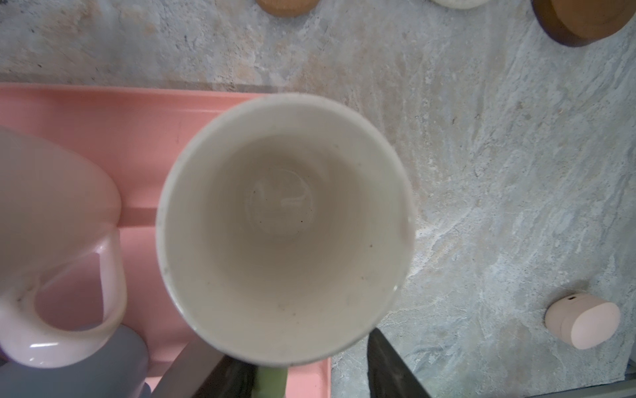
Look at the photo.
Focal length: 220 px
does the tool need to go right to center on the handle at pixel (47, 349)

Nope

